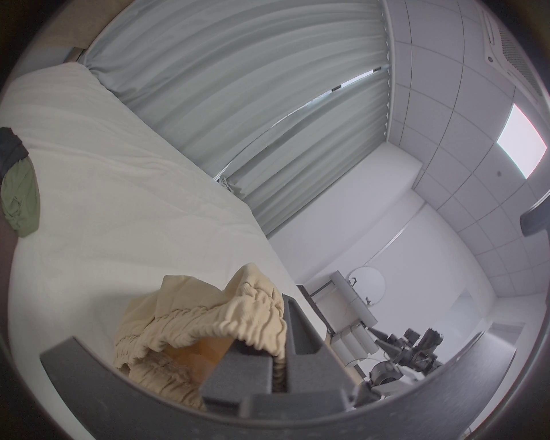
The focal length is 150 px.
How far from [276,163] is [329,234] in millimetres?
1278

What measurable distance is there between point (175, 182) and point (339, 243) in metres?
2.046

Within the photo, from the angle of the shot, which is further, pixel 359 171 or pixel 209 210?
pixel 359 171

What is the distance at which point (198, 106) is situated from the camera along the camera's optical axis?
2.561ft

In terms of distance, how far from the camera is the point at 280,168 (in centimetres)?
150.4

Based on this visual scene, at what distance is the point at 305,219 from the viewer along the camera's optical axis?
7.245 feet

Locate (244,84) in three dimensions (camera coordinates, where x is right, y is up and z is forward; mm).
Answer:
(-210, 949, 801)

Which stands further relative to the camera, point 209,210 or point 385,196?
point 385,196

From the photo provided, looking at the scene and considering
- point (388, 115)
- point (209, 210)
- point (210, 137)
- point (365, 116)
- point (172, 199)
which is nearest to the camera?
point (172, 199)

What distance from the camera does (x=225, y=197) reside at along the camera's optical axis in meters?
1.160

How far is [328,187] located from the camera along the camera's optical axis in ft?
7.245

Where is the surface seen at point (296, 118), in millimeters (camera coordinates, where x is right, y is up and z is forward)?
(200, 924, 1175)

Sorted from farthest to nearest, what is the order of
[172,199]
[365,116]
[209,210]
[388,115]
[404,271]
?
[404,271] → [388,115] → [365,116] → [209,210] → [172,199]

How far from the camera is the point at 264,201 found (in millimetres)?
1809

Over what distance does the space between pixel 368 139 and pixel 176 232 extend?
8.424 ft

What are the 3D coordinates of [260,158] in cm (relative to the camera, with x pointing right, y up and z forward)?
(-13.3, 57.5, 132.7)

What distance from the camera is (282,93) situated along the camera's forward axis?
3.175 feet

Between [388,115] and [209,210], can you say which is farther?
[388,115]

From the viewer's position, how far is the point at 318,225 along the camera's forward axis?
214.6 centimetres

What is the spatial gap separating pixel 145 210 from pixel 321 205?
7.038 ft

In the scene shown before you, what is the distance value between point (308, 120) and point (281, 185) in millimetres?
773

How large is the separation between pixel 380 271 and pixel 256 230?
2201mm

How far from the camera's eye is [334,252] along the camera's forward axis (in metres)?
2.057
